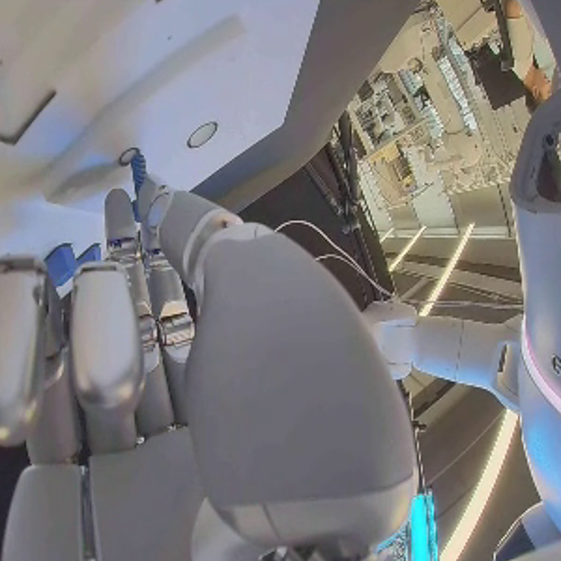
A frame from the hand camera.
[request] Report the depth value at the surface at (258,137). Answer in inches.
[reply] 9.3 in
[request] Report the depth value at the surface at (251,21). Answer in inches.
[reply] 3.5 in
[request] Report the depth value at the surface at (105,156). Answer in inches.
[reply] 3.7 in
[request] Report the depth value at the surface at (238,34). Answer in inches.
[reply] 3.6 in
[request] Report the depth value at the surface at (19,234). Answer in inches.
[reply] 3.2 in
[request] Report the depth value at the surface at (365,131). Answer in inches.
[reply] 108.2 in
